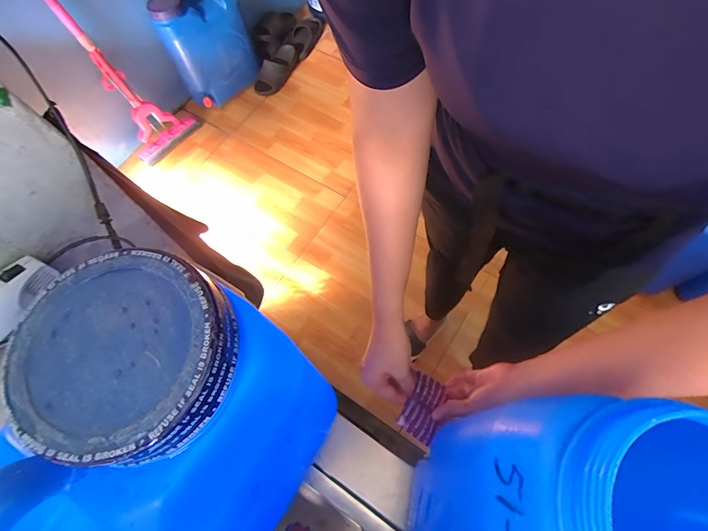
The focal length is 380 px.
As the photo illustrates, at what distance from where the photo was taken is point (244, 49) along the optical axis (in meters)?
1.51

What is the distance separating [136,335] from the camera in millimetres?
211

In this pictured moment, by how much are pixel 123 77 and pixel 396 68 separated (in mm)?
1474

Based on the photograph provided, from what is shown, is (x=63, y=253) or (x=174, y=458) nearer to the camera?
(x=174, y=458)

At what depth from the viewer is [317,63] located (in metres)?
1.71

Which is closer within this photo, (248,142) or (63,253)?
(63,253)

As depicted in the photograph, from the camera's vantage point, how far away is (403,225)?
42.6 centimetres

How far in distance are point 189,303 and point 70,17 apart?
4.318 ft

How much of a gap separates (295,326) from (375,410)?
37.4 centimetres

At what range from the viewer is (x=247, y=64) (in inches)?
63.04

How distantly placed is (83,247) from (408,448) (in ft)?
3.01

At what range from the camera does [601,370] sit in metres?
0.36

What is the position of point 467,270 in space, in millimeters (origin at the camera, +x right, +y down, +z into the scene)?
(164, 7, 546)

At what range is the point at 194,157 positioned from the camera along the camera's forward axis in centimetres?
157.0

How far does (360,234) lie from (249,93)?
3.215 feet

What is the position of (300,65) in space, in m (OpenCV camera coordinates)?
(-0.234, -0.882, 1.674)

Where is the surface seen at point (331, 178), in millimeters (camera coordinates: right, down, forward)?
(-88, -341, 1479)

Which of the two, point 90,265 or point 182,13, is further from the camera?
point 182,13

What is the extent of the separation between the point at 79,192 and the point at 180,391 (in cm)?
32.9

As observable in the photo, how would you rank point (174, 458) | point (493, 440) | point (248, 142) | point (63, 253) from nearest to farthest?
point (174, 458) < point (493, 440) < point (63, 253) < point (248, 142)

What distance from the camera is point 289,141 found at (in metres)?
1.65

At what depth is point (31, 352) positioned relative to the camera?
0.21 meters

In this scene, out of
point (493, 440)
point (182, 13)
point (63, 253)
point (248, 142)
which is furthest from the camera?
point (248, 142)
